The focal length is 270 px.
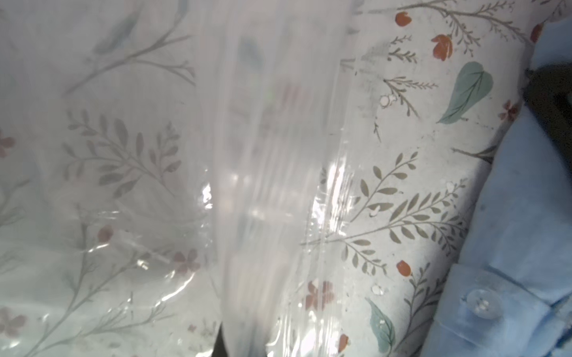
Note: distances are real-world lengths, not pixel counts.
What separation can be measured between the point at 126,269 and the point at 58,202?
4.0 centimetres

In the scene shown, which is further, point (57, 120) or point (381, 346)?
point (381, 346)

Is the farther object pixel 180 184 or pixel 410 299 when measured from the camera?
pixel 410 299

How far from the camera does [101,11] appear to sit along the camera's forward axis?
0.326 feet

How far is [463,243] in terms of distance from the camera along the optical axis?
15.2 cm

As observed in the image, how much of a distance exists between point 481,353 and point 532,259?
0.151 feet

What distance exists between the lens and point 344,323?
0.454 feet

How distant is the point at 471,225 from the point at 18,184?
21.5 cm

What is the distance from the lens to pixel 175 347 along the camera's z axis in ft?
0.39

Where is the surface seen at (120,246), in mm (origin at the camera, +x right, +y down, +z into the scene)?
(-75, 29, 109)

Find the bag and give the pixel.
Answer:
(253, 192)

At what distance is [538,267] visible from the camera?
0.14 metres

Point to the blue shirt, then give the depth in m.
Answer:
[540, 274], 0.137 m

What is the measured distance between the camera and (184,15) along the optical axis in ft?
0.35

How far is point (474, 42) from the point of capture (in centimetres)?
14.2

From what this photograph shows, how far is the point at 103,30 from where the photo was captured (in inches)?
3.94

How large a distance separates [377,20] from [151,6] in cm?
10.1

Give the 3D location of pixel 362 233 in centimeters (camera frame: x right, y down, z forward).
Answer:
(3.5, 2.5, 13.5)
